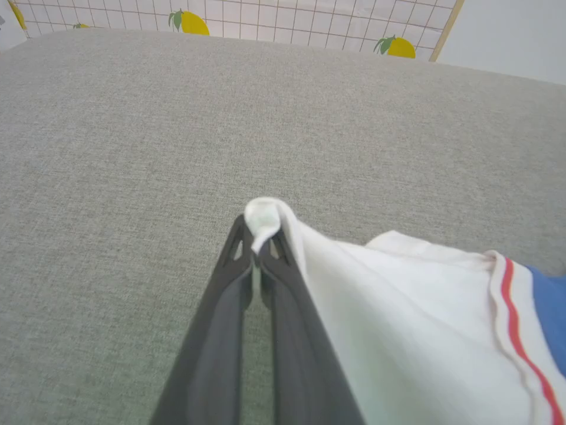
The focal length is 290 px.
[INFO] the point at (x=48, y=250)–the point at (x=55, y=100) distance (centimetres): 16.1
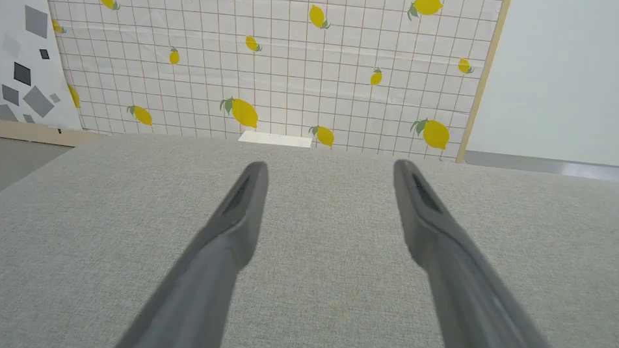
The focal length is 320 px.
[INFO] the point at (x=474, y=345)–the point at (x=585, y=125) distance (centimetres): 138.9
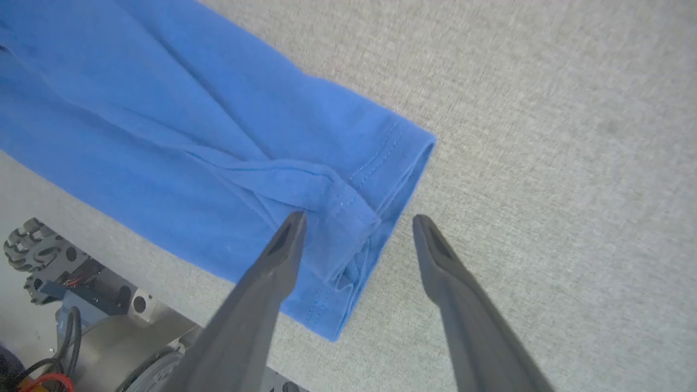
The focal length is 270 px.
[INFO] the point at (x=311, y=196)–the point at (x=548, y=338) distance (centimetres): 13.5
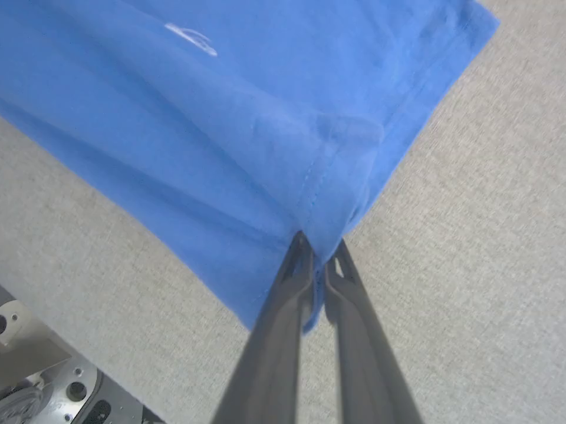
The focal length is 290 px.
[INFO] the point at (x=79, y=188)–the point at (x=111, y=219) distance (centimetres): 2.8
